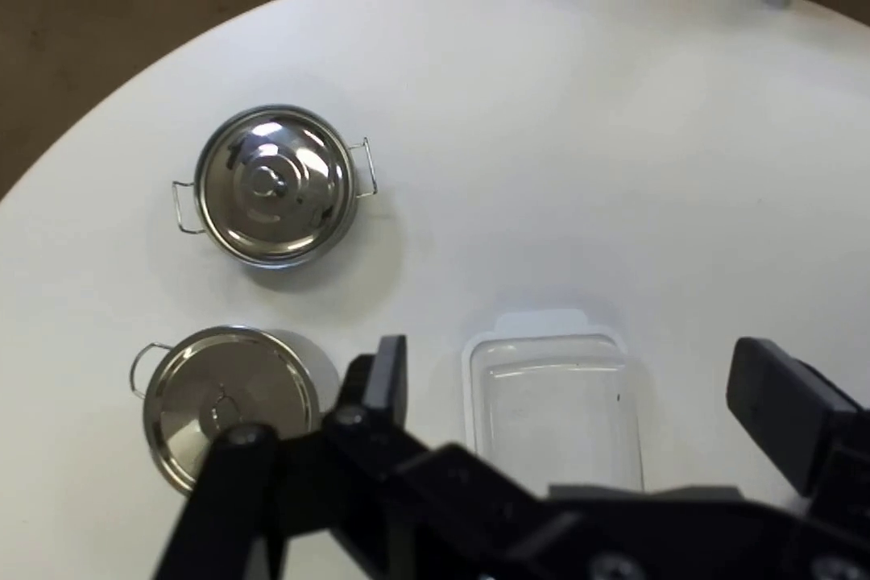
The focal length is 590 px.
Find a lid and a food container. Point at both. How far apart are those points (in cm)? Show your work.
Lid: pixel (230, 379), depth ≈ 32.7 cm
Food container: pixel (277, 194), depth ≈ 37.1 cm
Offset across the image ≈ 11.1 cm
Depth offset = 37.1 - 32.7 = 4.4 cm
Total distance = √(offset across the image² + depth offset²) = √(11.1² + 4.4²) = 11.9 cm
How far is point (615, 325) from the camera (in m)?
0.384
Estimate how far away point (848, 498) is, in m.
0.089
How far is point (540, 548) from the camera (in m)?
0.077
